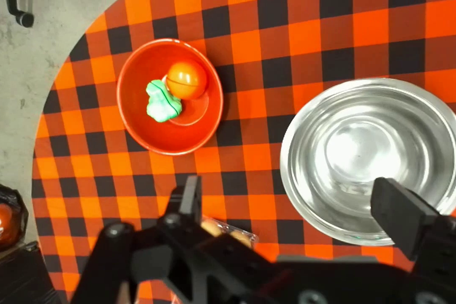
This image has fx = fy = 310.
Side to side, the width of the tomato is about 6.0cm.
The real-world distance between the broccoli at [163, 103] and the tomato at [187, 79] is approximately 5.0cm.
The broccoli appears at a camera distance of 44.5cm.
